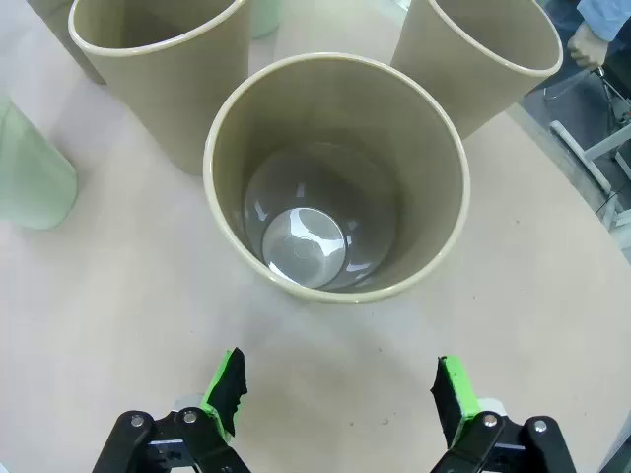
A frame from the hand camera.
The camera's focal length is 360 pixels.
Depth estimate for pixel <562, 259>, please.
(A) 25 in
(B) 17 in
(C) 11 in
(C)
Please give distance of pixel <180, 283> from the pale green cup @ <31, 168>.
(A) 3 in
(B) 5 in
(B)
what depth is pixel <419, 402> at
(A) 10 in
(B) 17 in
(A)
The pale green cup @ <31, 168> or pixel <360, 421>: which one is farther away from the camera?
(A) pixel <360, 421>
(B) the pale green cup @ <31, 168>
(A)
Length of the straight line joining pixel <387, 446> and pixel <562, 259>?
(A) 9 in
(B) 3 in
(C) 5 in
(A)
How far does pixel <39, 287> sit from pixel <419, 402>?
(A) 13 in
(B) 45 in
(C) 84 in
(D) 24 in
(A)
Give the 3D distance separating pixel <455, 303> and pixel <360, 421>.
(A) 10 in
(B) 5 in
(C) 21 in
(B)
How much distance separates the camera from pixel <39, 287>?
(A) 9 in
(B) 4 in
(A)
